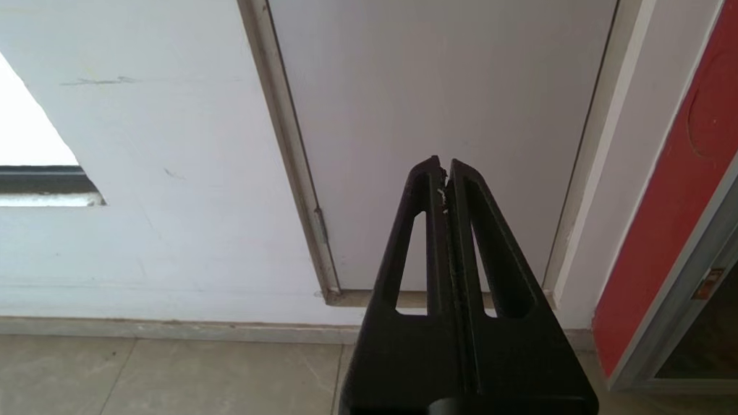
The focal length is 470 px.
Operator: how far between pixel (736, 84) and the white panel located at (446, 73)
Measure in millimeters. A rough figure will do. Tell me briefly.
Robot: Looks like 393 millimetres.
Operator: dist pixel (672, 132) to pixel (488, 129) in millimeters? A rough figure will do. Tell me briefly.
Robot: Approximately 293 millimetres.
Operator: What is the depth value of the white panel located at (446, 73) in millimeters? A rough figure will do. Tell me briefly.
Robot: Approximately 752 millimetres.
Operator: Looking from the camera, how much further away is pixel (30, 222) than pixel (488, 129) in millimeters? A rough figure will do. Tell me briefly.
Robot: Just about 289 millimetres.
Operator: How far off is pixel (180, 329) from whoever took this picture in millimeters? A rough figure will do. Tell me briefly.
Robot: Roughly 1363 millimetres from the viewpoint.
